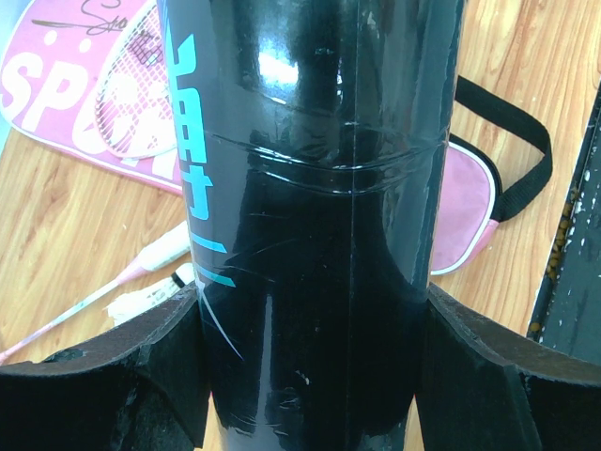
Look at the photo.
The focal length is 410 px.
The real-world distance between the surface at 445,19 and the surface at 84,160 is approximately five hundred thirty-two millimetres.
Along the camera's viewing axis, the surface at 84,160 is five hundred eighteen millimetres out.
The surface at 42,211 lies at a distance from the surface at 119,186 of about one hundred thirty-seven millimetres.
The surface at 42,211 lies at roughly five hundred thirty-five millimetres from the camera.
